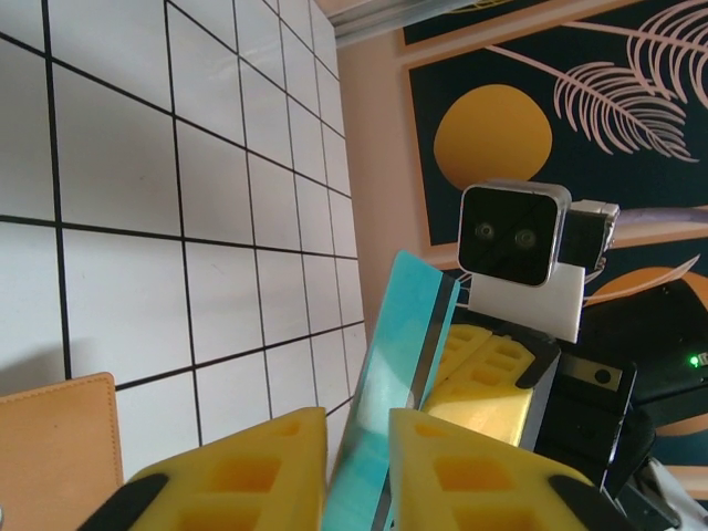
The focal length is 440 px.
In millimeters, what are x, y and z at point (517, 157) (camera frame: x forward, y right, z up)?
(684, 259, 173)

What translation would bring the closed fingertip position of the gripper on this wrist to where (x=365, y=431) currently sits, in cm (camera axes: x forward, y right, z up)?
(0.9, 0.2, -0.4)

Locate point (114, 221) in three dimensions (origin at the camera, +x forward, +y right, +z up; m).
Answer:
(0.283, -0.155, 0.030)

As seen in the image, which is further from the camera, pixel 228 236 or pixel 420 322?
pixel 228 236

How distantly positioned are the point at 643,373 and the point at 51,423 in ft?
0.995

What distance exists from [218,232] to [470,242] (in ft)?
0.822

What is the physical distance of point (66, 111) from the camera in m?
0.261

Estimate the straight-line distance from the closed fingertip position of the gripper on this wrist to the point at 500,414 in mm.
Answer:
62

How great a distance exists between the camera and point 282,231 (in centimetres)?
49.0

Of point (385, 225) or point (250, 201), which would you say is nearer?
point (250, 201)

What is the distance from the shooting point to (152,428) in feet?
0.954

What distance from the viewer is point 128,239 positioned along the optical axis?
0.292 meters

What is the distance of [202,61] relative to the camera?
1.283 feet

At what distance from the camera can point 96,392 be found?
0.746 ft

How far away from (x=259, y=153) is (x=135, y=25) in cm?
16.5

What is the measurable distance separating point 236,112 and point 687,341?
0.403m

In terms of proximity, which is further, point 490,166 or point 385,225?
point 385,225

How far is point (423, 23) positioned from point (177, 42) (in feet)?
1.704

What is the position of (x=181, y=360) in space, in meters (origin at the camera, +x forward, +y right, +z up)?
(0.324, -0.126, -0.068)

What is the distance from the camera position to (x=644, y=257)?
24.07 inches

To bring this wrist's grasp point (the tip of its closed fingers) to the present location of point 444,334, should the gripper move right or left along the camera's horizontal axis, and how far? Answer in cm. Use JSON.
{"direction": "right", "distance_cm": 2.4}

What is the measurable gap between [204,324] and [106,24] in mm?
224

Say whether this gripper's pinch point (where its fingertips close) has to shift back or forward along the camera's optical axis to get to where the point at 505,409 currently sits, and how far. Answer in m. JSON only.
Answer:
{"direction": "forward", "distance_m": 0.041}

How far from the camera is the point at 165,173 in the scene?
1.084 feet

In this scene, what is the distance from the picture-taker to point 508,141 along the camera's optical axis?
689 millimetres

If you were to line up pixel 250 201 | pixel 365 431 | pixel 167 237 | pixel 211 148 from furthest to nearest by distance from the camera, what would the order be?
pixel 250 201, pixel 211 148, pixel 167 237, pixel 365 431

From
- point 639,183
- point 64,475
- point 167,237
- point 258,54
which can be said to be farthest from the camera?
point 639,183
